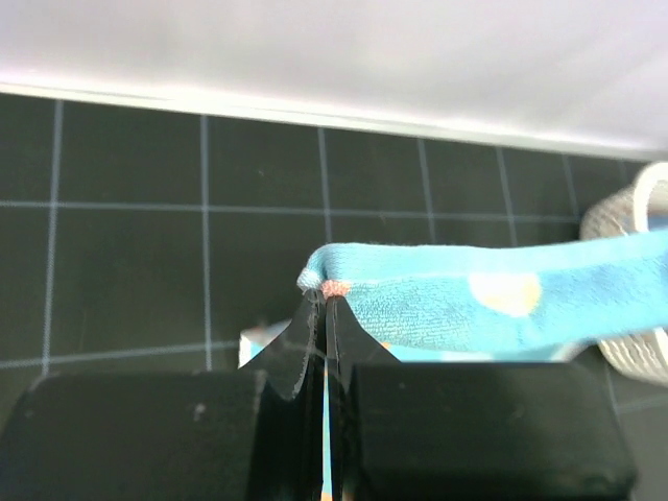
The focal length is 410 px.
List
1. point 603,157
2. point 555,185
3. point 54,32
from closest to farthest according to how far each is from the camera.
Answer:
point 54,32 → point 555,185 → point 603,157

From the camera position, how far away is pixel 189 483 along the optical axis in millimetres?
30

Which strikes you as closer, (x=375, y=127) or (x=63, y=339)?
(x=63, y=339)

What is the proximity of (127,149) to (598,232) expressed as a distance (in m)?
0.465

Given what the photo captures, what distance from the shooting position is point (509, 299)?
0.187 metres

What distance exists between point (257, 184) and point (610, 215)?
0.368 metres

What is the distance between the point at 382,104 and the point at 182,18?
0.193 meters

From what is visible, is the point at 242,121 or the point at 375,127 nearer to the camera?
the point at 242,121

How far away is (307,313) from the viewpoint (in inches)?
4.79

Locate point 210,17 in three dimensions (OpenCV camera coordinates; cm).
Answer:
(-8.3, -15.7, 27.0)

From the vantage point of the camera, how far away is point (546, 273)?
201mm

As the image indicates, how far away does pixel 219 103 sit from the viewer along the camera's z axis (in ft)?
1.157

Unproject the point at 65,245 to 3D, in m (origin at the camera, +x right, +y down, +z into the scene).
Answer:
(-0.192, -0.005, 0.289)

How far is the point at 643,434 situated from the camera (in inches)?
17.58

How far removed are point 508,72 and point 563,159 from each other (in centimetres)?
18.4

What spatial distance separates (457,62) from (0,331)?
15.54 inches

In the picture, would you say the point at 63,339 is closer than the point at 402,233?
Yes

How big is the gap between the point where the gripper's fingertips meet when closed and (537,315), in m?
0.104

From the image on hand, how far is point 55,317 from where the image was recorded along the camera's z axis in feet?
0.910

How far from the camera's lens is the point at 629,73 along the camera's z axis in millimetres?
391

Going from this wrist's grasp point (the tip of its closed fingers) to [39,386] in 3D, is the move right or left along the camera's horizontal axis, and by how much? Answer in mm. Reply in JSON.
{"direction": "left", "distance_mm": 21}

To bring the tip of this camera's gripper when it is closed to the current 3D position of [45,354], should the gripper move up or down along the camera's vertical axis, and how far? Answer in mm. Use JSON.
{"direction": "down", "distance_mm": 50}

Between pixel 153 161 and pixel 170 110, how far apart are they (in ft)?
0.158

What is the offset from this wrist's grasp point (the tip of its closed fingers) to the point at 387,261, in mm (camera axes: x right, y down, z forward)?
(24, -15, 12)

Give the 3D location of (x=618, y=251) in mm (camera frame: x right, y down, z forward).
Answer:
(148, -1, 212)

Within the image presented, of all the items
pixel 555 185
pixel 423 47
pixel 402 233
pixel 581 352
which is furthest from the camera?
pixel 555 185

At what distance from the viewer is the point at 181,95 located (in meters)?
0.340
